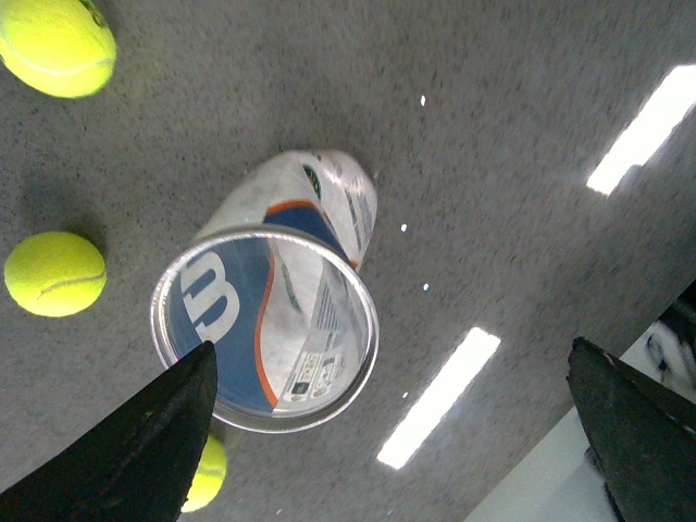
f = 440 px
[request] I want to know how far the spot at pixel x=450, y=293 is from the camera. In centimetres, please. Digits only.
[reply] 35.8
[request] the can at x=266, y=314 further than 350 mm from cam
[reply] no
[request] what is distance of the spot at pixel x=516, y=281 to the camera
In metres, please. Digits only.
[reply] 0.349
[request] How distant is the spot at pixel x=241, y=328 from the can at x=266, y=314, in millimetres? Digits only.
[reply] 11
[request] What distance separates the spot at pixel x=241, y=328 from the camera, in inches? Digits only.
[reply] 6.3
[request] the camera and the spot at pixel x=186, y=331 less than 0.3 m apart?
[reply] yes
